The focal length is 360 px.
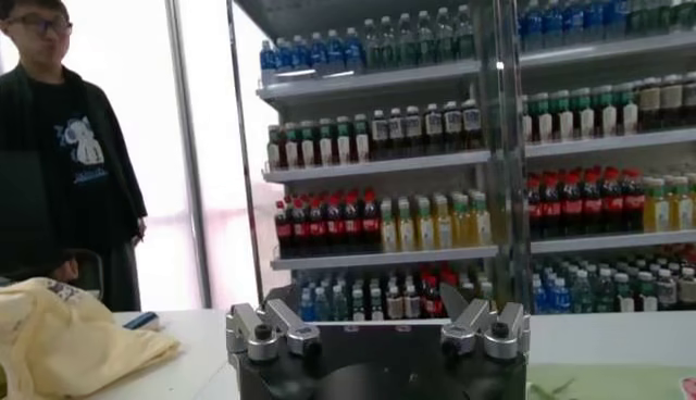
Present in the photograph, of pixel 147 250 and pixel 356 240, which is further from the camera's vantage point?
pixel 147 250

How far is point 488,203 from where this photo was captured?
1.394 m

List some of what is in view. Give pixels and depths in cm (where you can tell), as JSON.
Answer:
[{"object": "person", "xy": [54, 141]}, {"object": "shirt", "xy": [609, 380], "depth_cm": 38.9}]

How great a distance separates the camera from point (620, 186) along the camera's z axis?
131.4cm

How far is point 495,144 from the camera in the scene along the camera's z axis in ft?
4.337

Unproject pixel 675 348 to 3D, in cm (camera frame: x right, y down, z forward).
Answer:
(42.4, 18.4, 46.0)

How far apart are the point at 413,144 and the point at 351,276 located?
2.156 ft

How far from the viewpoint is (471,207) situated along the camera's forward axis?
1.420 meters

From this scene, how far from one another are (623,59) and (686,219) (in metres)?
0.655

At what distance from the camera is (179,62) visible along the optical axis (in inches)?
85.62

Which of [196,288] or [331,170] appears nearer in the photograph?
[331,170]

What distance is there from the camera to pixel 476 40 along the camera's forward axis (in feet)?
4.543

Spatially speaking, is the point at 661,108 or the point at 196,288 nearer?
the point at 661,108

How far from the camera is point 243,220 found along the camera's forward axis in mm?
2283

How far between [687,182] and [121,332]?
69.11 inches

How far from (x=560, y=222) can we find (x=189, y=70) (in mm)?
2199

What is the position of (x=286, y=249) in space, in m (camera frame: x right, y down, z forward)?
(-0.258, 0.182, 1.506)

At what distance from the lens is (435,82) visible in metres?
1.503
